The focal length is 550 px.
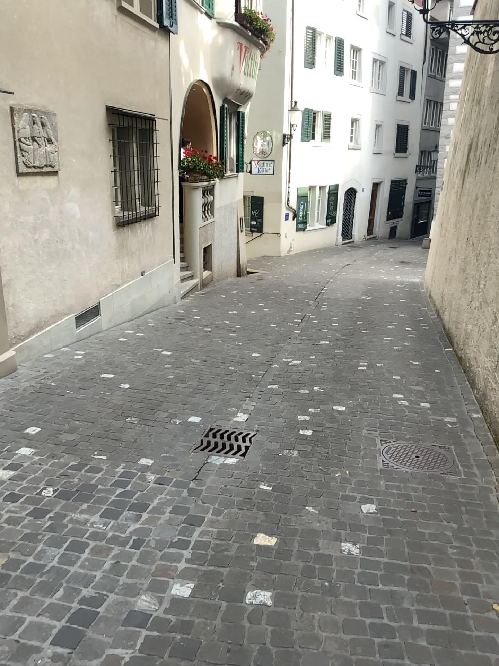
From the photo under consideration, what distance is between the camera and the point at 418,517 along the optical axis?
116 inches

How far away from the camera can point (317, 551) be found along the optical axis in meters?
2.61

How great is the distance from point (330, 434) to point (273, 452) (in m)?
0.56

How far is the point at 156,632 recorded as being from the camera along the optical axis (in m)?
2.06

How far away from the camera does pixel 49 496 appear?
9.78ft

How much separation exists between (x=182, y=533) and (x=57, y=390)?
2373mm

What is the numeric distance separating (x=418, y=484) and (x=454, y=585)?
1.00m

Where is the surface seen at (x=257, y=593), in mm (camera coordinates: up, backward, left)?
(-1110, -2299, -37)

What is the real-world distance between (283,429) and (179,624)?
2.15 metres

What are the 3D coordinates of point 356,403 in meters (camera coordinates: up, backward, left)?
(-0.66, -4.70, -0.91)

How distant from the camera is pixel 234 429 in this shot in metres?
4.13

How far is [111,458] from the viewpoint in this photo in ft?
11.5

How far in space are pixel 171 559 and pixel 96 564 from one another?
0.33m

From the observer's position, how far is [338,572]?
245 centimetres

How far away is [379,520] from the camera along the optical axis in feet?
9.55

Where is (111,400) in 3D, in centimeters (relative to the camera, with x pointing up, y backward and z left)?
(-61, -453, 112)

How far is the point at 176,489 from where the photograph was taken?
125 inches

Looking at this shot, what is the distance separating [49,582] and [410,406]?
3.26 metres
